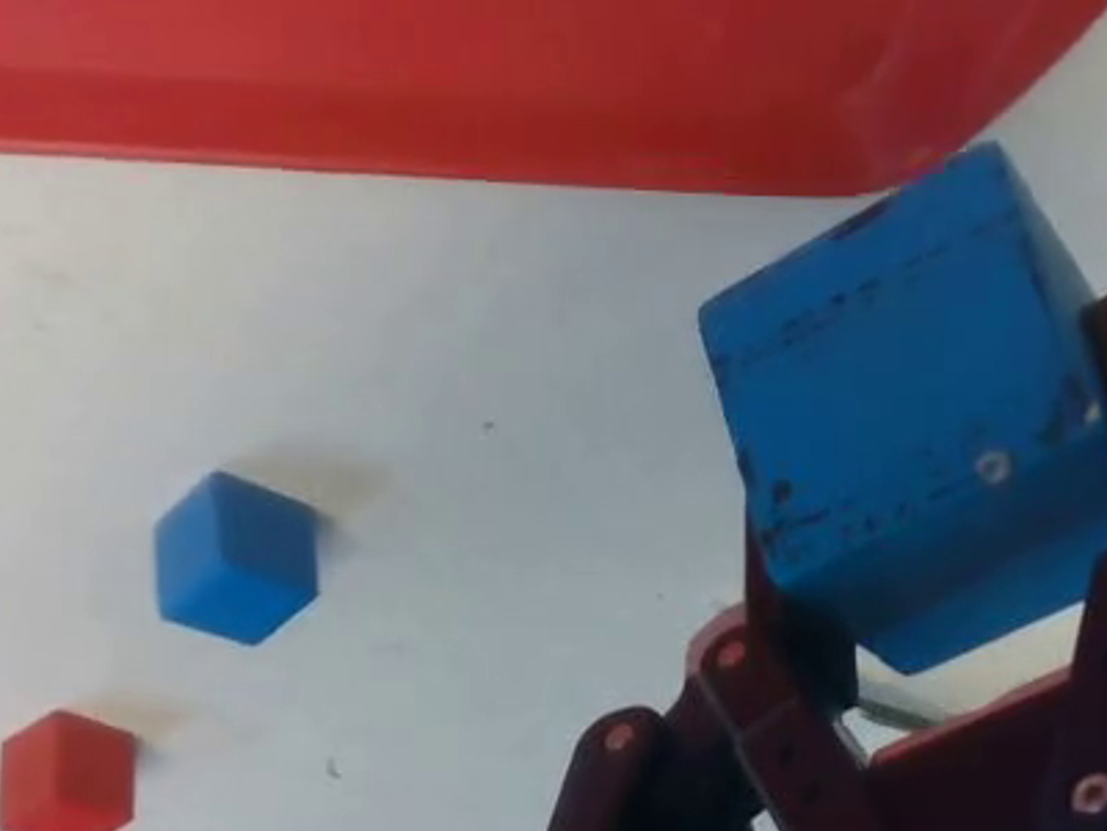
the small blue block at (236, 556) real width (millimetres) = 46
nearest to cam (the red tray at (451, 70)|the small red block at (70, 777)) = red tray
